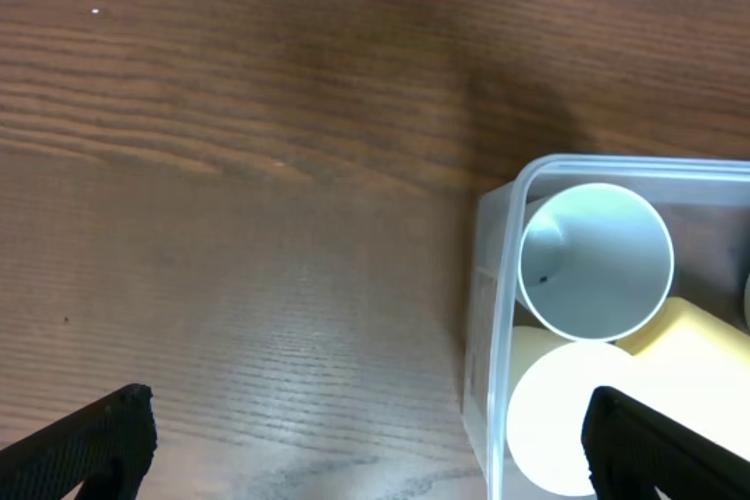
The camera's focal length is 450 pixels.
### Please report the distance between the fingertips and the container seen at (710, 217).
32.4 cm.

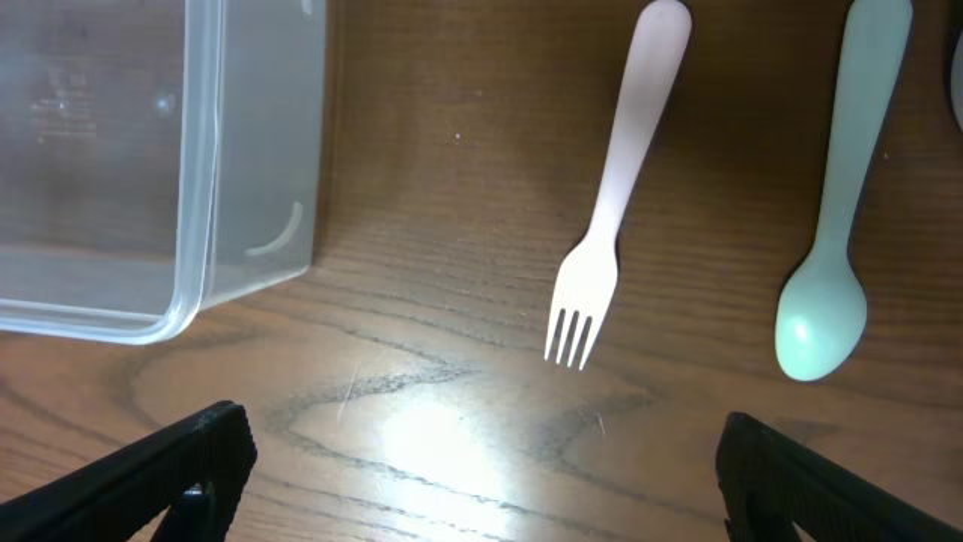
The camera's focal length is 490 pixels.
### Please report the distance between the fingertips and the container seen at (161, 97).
24.6 cm.

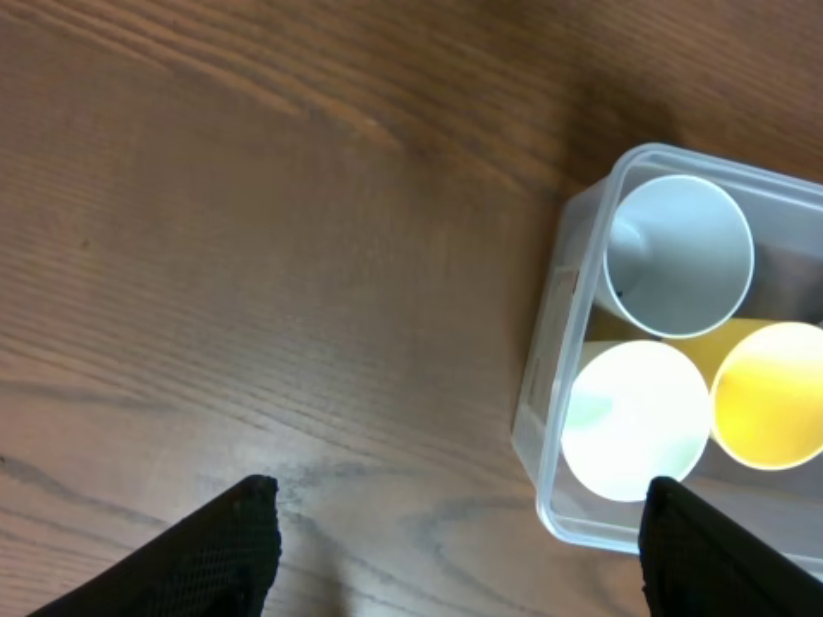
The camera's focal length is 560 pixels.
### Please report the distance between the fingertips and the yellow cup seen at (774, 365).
25.3 cm.

